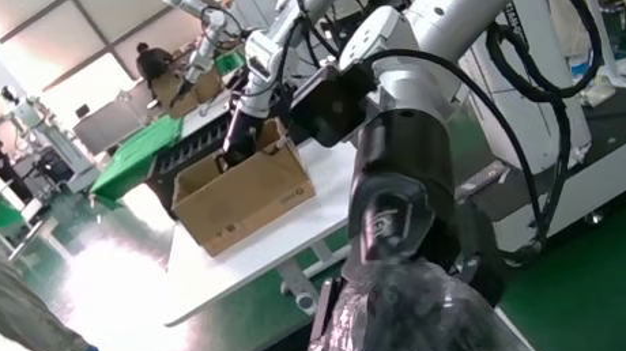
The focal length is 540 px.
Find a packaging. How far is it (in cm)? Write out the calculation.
Position in the image: (221, 208)
Edges: (182, 223), (296, 154)
Apparent size = √((296 − 182)² + (223 − 154)²) = 133 px
Physical size ≈ 31.1 cm
Distance from the camera = focal length × physical size ÷ apparent size = 540 × 31.1 ÷ 133 = 126.3 cm
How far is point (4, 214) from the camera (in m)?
6.07
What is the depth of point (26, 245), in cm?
605.9
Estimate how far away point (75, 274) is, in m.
4.31
